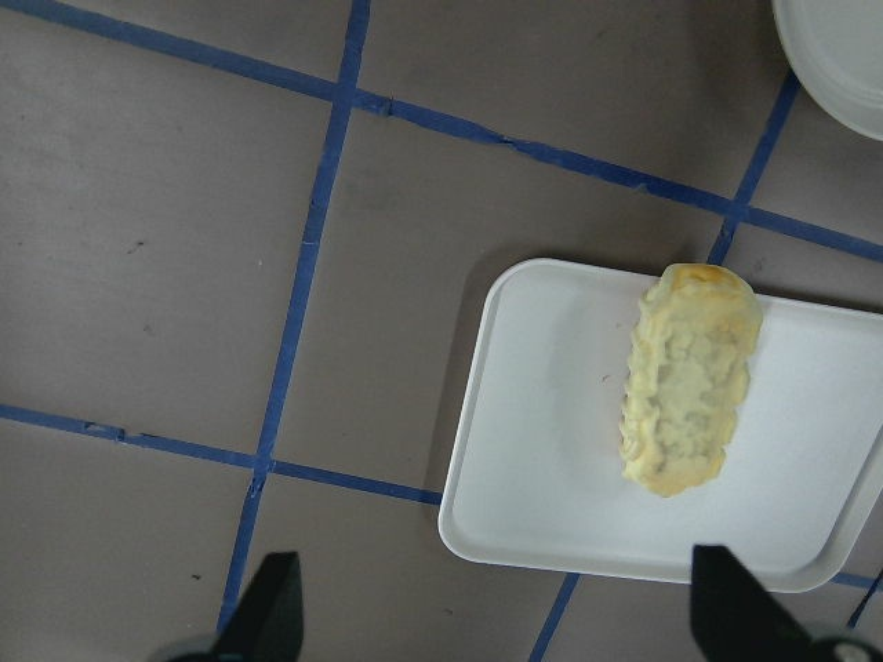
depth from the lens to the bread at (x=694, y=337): 35cm
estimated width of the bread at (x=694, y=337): 7cm
